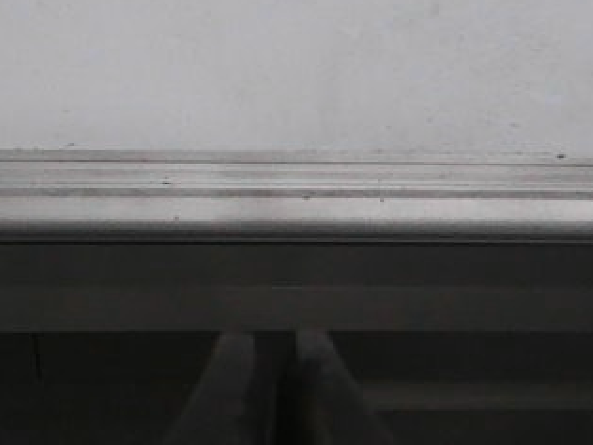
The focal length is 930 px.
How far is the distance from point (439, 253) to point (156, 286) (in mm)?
66

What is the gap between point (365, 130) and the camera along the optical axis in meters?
0.221

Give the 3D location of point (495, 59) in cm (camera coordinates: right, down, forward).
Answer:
(4.8, -3.9, 22.4)

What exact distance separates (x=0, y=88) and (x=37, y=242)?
37 millimetres

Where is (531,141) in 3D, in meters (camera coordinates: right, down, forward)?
(0.056, -0.019, 0.225)

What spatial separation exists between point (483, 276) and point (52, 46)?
11.5 cm

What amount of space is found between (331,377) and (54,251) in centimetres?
12.3

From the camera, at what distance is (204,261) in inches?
8.47

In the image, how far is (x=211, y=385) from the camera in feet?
0.320

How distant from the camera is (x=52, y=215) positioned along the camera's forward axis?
207 millimetres

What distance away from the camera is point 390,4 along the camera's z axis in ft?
0.726

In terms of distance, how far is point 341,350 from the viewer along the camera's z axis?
247 millimetres

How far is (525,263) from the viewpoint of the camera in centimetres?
22.5

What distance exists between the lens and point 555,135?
226 millimetres

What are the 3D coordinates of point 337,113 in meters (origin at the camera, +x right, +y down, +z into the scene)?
(0.010, -0.026, 0.220)

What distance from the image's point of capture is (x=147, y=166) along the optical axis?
216mm

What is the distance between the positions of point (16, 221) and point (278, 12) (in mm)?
77

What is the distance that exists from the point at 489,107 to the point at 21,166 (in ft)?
0.363
